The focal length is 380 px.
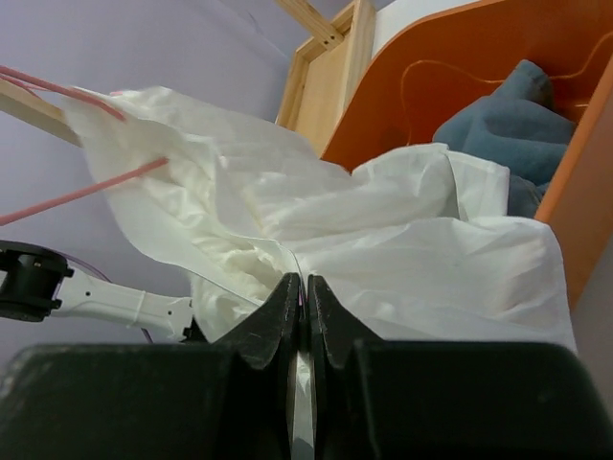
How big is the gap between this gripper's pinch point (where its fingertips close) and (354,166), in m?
0.347

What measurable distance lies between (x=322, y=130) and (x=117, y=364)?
2.672 feet

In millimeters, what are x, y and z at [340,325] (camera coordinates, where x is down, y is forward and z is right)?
(23, 92, 9)

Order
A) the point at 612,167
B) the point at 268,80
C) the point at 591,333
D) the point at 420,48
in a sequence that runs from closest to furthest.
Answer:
the point at 612,167 → the point at 591,333 → the point at 420,48 → the point at 268,80

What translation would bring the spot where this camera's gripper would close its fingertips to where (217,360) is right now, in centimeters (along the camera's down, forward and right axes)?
(-0.7, -11.6, -0.5)

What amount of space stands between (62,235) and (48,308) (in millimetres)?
322

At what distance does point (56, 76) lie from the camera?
76.9 centimetres

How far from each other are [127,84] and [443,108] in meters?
0.708

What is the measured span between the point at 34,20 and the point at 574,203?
3.169 ft

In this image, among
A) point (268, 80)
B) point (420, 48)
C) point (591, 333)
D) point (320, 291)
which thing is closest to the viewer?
point (320, 291)

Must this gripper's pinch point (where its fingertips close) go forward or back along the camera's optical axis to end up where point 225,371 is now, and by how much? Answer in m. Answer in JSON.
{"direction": "back", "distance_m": 0.116}

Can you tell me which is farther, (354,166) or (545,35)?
(354,166)

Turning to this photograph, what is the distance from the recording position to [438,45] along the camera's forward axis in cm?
42.3

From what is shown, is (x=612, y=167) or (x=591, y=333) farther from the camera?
(x=591, y=333)

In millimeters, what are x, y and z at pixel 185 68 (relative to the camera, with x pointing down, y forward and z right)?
(-400, 937, -298)

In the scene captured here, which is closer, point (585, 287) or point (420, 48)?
point (585, 287)

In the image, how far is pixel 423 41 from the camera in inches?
16.73

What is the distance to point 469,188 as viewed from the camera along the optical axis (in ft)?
0.959

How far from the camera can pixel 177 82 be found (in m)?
0.924

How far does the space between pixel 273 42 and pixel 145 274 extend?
0.739 metres

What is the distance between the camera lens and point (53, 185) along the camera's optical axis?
761 millimetres

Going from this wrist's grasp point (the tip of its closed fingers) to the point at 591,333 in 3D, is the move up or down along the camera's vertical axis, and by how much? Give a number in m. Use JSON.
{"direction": "down", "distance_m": 0.069}

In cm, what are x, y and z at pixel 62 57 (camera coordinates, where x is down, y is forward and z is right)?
(-35.8, 77.7, -50.4)

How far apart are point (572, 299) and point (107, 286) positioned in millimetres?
575

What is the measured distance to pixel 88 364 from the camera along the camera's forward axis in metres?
0.033

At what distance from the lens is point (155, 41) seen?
2.926 ft

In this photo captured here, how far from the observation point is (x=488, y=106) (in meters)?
0.328
